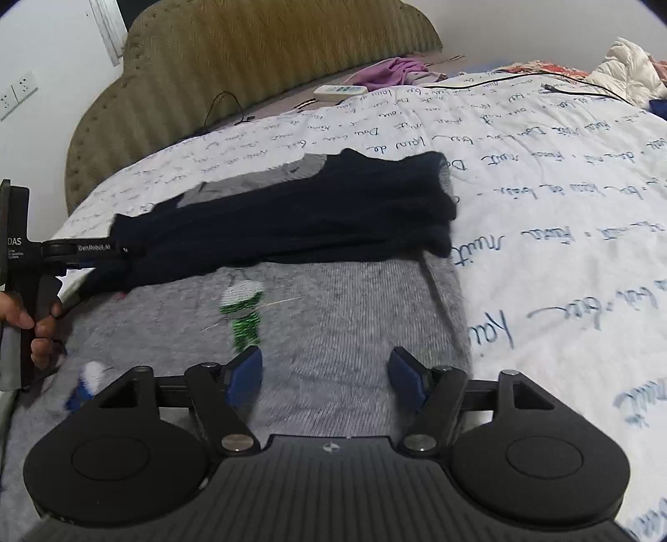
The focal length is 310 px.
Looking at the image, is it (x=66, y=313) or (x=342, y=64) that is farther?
(x=342, y=64)

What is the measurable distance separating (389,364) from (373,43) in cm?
161.4

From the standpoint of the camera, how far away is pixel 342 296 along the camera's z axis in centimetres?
18.6

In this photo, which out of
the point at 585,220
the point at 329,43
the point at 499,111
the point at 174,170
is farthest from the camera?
the point at 329,43

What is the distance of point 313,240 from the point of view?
229 millimetres

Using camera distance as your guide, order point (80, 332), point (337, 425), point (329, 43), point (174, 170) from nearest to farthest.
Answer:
point (337, 425) < point (80, 332) < point (174, 170) < point (329, 43)

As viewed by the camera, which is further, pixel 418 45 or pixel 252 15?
pixel 418 45

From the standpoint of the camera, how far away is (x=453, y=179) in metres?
0.261

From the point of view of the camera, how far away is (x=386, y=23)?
46.67 inches

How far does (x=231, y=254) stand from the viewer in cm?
24.4

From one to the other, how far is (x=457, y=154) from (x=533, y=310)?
21.3 cm

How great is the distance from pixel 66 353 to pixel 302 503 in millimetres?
298

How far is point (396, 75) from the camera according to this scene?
2.371 ft

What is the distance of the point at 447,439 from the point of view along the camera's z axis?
0.059 m

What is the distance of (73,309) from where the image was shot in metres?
0.272

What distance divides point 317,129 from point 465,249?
35.4 cm

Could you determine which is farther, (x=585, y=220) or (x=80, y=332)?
(x=80, y=332)

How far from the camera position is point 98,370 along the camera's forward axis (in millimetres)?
172

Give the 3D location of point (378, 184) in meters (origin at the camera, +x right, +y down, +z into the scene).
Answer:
(0.044, -0.082, 0.261)

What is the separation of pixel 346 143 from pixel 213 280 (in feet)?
0.832

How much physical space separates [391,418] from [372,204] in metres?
0.165

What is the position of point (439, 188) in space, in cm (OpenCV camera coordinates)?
(8.5, -6.9, 22.0)

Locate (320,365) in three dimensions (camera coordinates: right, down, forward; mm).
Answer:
(-4, 44, 155)
